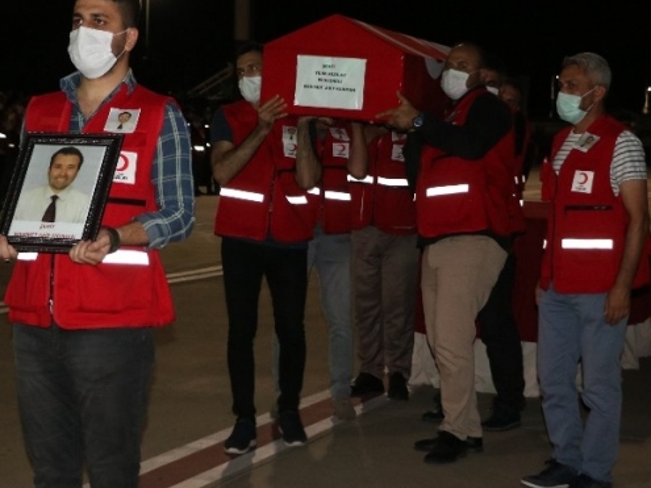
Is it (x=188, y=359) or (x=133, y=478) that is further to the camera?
(x=188, y=359)

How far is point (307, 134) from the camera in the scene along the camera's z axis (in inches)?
272

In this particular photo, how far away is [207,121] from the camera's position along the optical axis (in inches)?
1171

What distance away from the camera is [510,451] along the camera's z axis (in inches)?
283

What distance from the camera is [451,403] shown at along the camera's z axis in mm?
6919

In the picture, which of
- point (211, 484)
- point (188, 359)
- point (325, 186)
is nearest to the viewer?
point (211, 484)

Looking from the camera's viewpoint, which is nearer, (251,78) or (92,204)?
(92,204)

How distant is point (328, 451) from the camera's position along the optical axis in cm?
701

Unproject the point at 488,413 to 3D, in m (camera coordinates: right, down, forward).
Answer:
(0.95, 0.99, 8.19)

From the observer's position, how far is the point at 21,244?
3.92 meters

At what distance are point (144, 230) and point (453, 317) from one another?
119 inches

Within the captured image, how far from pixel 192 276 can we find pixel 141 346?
9932mm

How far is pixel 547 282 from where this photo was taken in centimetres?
636

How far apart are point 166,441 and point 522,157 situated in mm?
2675

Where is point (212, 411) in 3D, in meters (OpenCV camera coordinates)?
(-0.65, 0.95, 7.91)

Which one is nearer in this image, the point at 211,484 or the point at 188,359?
the point at 211,484

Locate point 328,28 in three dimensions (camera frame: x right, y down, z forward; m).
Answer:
(0.01, -1.05, 6.73)

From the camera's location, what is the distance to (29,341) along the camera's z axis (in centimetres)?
413

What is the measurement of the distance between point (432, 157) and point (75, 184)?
10.6 ft

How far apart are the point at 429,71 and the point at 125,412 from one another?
339cm

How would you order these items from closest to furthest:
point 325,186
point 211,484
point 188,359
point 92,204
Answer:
point 92,204 < point 211,484 < point 325,186 < point 188,359

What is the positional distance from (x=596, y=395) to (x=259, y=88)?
2.24m

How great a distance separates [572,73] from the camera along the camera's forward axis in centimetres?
640
